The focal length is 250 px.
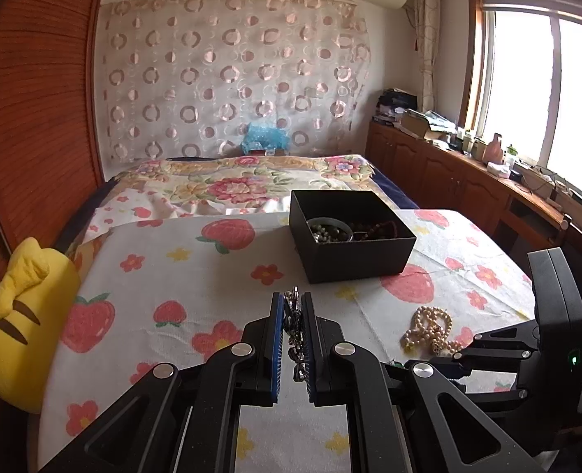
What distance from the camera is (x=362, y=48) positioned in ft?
5.61

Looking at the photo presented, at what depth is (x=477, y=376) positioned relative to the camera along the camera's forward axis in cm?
17.5

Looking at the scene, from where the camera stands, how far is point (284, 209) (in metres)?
0.97

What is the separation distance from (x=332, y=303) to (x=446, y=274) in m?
0.18

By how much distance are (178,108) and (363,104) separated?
1.61 metres

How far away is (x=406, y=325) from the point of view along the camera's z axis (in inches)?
9.30

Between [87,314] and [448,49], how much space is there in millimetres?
2584

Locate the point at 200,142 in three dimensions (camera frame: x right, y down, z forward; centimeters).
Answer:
(-75.7, -77.8, 191.0)

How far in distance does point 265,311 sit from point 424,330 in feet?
0.55

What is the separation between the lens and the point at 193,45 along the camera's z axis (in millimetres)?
1431

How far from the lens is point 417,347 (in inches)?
8.36

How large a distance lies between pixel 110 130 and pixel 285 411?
7.626 feet

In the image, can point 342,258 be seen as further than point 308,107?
No

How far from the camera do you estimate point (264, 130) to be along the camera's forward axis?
199.1 cm

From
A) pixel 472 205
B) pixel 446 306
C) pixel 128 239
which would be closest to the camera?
pixel 446 306

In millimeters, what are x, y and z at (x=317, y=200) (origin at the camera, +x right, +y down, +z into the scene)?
(38, -51, 358)

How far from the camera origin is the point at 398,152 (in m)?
1.85

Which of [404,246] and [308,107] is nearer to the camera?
[404,246]

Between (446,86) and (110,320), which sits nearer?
(110,320)

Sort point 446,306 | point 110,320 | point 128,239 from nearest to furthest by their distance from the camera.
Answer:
point 110,320 < point 446,306 < point 128,239

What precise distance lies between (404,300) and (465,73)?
2147mm

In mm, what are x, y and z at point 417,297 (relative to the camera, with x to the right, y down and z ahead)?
(152, 73, 271)

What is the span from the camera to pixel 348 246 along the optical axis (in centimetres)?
25.7
